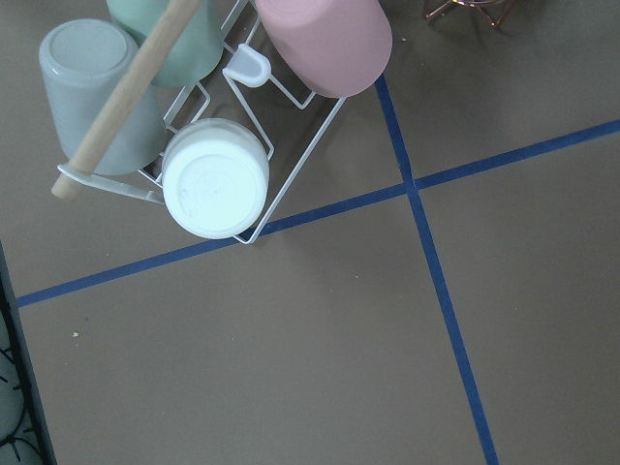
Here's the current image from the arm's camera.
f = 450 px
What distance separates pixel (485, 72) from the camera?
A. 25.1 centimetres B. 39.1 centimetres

B

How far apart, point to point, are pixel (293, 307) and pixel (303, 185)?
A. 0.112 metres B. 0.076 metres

A

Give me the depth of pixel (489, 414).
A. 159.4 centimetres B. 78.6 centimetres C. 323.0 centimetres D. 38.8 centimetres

D

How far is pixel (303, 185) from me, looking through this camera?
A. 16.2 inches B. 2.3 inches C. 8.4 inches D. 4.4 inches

A

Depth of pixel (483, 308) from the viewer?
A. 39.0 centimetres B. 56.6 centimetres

A

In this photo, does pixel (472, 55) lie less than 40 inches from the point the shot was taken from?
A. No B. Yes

B

